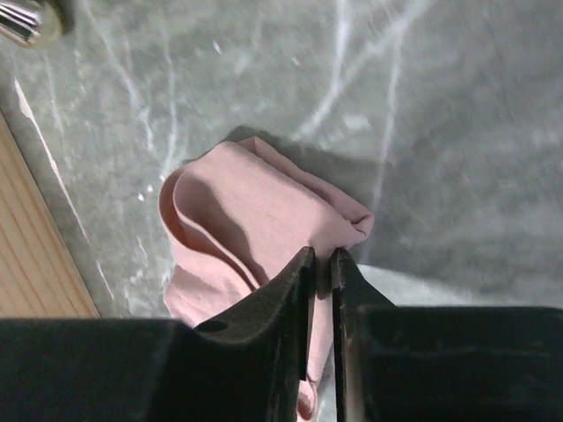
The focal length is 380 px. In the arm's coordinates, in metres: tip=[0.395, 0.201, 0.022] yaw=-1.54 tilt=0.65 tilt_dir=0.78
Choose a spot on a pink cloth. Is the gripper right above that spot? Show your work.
Pink cloth: pixel (248, 210)
Spot straight below the gripper: (325, 255)
Offset right in the picture ~ -0.037 m
Offset up in the picture ~ 0.012 m
Picture right, in the arm's axes = (cos(yaw), sin(yaw)) = (cos(-1.54), sin(-1.54)) = (0.031, -1.000)
Picture up, in the arm's axes = (-sin(yaw), cos(yaw)) = (1.000, 0.031)
Move = offset right * picture right + offset up * picture up = -0.037 * (0.031, -1.000) + 0.012 * (1.000, 0.031) = (0.011, 0.037) m
Goal = tip + move = (0.395, 0.201) + (0.011, 0.037) = (0.406, 0.238) m
Distance to move = sqrt(0.011**2 + 0.037**2) = 0.039 m
Lined up (within 0.02 m)? 0.039 >= 0.02, so no
